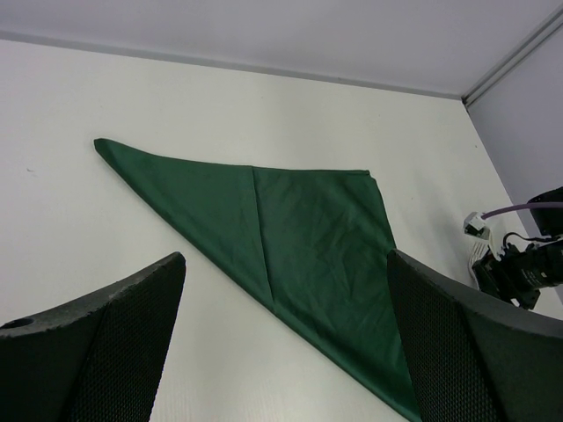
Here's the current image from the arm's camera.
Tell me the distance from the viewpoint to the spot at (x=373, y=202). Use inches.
Roughly 24.5 in from the viewpoint.
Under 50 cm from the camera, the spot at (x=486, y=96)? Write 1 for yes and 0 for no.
0
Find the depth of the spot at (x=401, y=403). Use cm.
Looks like 47.5 cm.
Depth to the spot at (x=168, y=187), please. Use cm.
Depth: 49.5 cm.
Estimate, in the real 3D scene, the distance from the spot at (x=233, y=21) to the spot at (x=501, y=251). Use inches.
~22.9 in
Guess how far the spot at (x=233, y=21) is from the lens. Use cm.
59.0 cm, roughly.
